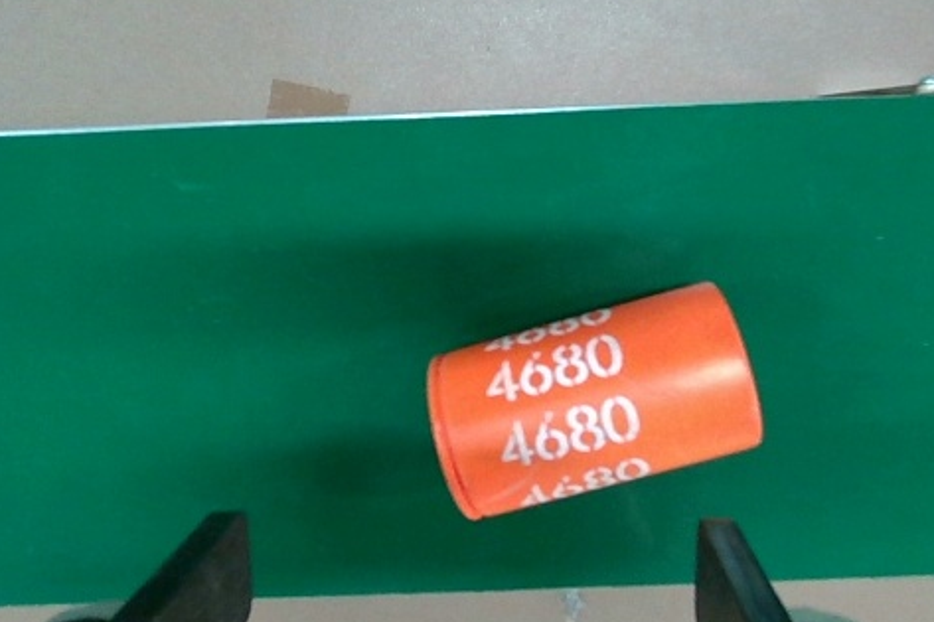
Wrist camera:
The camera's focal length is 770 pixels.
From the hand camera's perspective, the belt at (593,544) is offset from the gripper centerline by 1.4 inches down.
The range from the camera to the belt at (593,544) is 9.2 inches.
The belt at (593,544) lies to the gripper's right.
